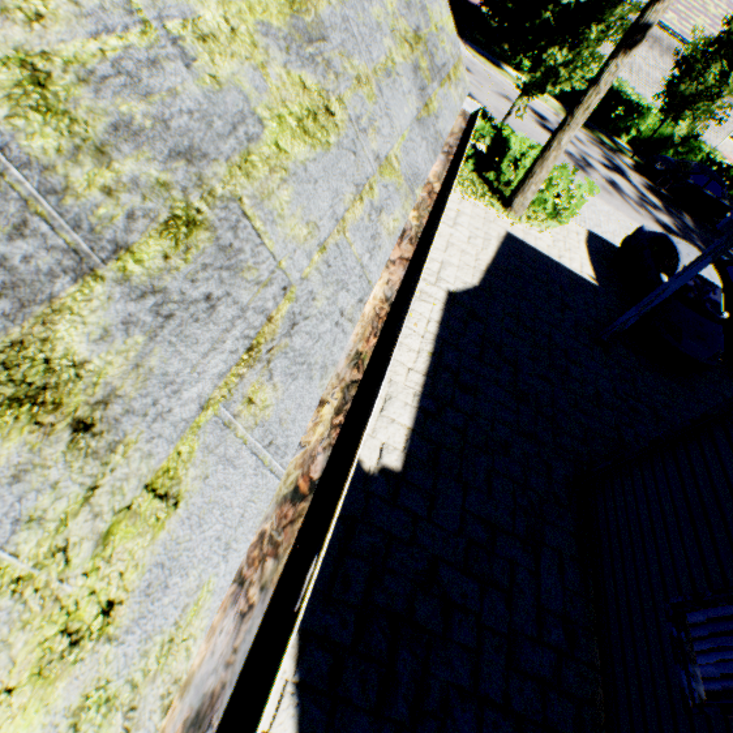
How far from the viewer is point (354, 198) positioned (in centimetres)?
166

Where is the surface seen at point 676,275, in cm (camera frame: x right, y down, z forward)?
(613, -179, 818)

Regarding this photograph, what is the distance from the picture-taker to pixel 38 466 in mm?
642

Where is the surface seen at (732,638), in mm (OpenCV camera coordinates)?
(3716, 2763, 4115)

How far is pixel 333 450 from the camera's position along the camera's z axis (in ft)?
4.65

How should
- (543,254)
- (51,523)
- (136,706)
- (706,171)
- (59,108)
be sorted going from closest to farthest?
1. (51,523)
2. (136,706)
3. (59,108)
4. (543,254)
5. (706,171)

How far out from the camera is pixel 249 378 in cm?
104

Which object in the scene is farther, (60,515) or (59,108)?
(59,108)

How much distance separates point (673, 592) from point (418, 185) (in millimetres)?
5165

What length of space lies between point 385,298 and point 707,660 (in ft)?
17.8

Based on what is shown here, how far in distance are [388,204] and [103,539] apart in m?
1.71

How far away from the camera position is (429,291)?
800 cm

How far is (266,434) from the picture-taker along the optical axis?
3.46 feet

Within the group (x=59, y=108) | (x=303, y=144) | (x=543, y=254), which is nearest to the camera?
(x=59, y=108)

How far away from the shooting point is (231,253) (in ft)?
3.45

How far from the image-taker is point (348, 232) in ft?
5.19

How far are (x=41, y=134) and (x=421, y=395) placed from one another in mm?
5822

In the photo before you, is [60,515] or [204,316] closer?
[60,515]

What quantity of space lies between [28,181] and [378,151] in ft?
5.09

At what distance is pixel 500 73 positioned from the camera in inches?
860

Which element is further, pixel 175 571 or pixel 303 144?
pixel 303 144

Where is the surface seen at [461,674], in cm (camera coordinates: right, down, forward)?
(97, 317, 421)

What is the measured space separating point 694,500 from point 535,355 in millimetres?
3841
